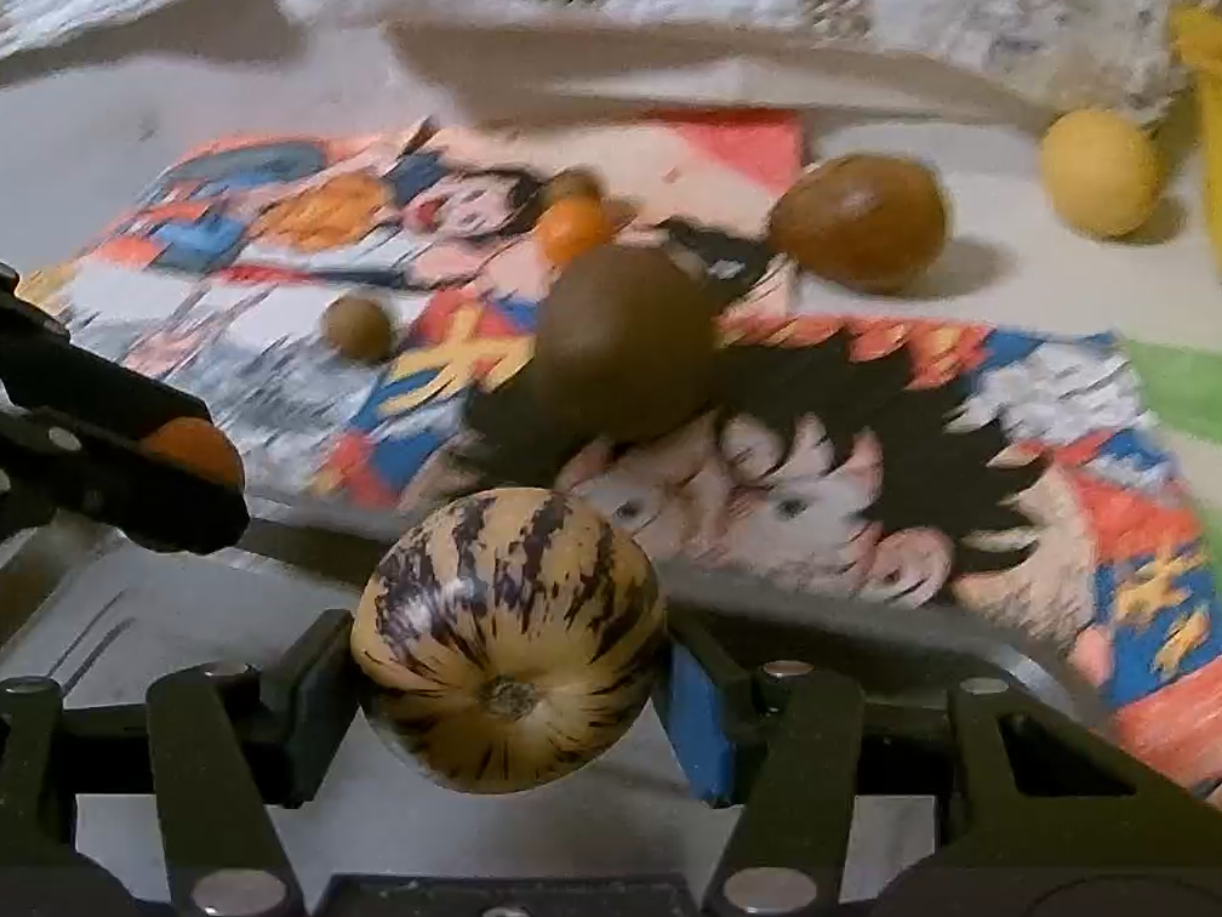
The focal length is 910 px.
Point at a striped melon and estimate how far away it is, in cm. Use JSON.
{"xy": [507, 642], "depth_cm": 12.3}
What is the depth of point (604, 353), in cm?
26.2
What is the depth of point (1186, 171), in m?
0.346
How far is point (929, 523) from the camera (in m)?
0.229
